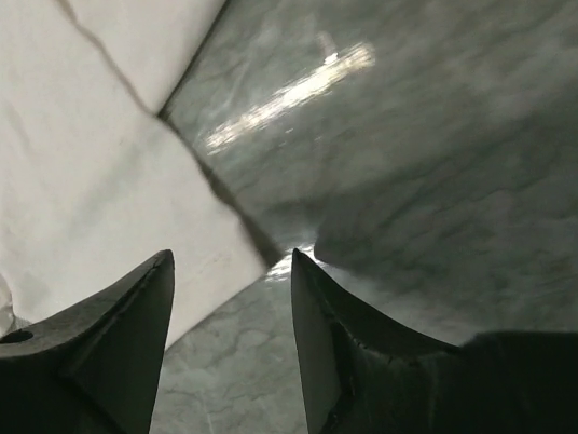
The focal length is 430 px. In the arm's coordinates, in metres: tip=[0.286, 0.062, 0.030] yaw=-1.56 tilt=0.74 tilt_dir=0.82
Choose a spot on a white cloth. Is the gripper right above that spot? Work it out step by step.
White cloth: at (41, 181)
Spot straight below the gripper: (262, 240)
Gap right in the image ≈ -0.142 m
Gap up in the image ≈ -0.001 m
Image right, in the arm's axes = (cos(yaw), sin(yaw)) = (cos(-1.56), sin(-1.56)) = (0.011, -1.000)
Image up, in the arm's axes = (-sin(yaw), cos(yaw)) = (1.000, 0.011)
Move = gap right · image right + gap up · image up = -0.142 · (0.011, -1.000) + (-0.001) · (1.000, 0.011) = (-0.003, 0.142) m
New position = tip + move = (0.286, 0.062) + (-0.003, 0.142) = (0.283, 0.204) m
Length of the move = √((-0.003)² + 0.142²) = 0.142 m
Lined up (within 0.02 m)? 0.142 ≥ 0.02, so no
